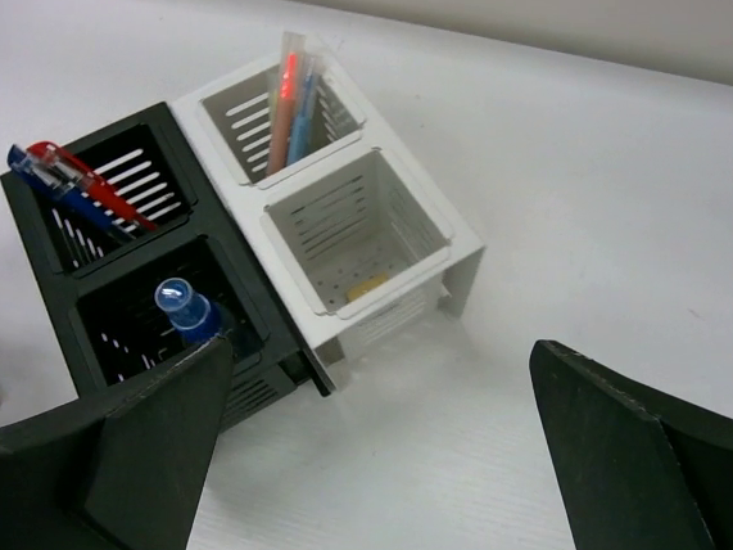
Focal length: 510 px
Query: Quick one: depth of the spot at pixel (592, 9)?
Result: Around 44.6 centimetres
Query: How far from the camera would you say the spot at pixel (283, 93) is?
Result: Around 31.5 centimetres
Query: Give an estimate of the distance between the spot at pixel (539, 32) and the spot at pixel (592, 9).
Result: Around 5.1 centimetres
Query: Determine whether the spot at pixel (326, 192) is positioned at a distance of less than 60 centimetres from the camera.
Result: Yes
Query: camera to the spot at pixel (36, 450) distance pls
Result: Around 7.0 centimetres
Query: Does the spot at pixel (609, 517) lie farther from the camera than the spot at pixel (179, 9)?
Result: No
